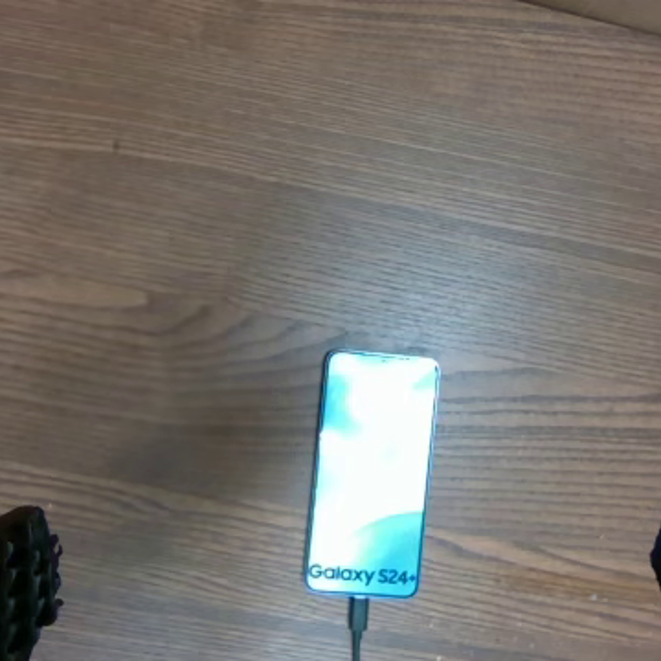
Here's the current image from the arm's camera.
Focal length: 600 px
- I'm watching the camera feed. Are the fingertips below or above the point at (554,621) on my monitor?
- above
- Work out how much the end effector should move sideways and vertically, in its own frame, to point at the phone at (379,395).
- 2.0 cm right / 13.8 cm down
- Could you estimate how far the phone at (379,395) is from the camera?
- 39.2 cm
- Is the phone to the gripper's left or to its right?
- right
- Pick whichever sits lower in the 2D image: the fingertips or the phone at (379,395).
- the fingertips
